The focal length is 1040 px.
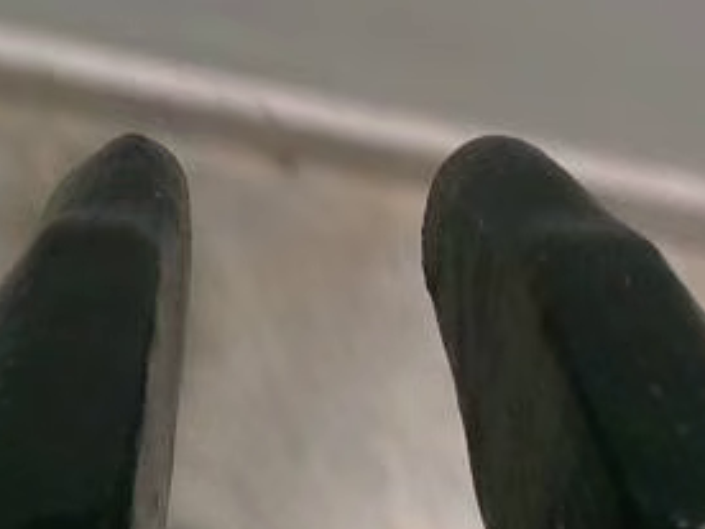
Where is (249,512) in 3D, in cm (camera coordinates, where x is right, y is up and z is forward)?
(-6.8, -15.6, 68.1)

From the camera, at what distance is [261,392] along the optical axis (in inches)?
27.35

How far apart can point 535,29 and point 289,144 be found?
0.247 meters

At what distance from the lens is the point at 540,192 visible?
3.53 inches

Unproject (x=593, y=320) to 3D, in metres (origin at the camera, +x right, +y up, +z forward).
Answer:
(0.016, -0.003, 0.071)

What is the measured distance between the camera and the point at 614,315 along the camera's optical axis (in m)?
0.072

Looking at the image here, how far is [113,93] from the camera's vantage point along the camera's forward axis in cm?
66.8

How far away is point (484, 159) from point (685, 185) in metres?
0.562

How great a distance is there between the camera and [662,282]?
0.249ft

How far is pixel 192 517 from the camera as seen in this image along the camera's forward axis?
0.679m

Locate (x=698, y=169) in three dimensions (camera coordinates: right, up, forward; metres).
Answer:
(0.192, 0.055, 0.606)

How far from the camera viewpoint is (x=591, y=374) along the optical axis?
0.222 ft

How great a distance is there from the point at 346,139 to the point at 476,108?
10.5cm

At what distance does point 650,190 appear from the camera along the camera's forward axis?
636 millimetres

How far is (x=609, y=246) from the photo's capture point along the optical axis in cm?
7.8

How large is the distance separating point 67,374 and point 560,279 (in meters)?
0.034

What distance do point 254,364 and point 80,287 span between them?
2.084 ft
